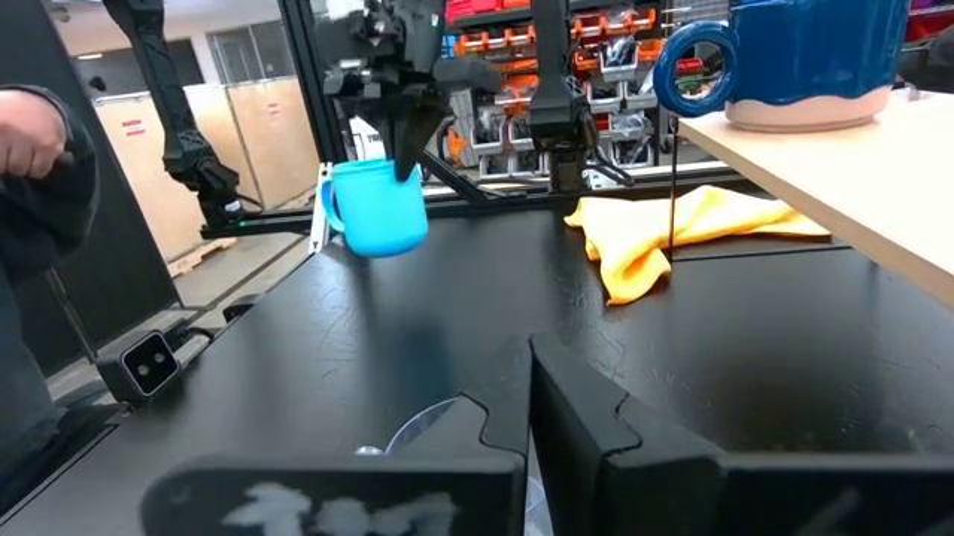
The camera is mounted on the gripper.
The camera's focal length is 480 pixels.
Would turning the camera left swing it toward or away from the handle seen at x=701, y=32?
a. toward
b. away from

b.

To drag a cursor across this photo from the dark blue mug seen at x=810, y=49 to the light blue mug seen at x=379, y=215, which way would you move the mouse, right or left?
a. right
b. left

b.

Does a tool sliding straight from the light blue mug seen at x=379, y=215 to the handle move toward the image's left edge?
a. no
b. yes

a.

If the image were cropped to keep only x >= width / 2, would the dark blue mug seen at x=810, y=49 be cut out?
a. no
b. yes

a.

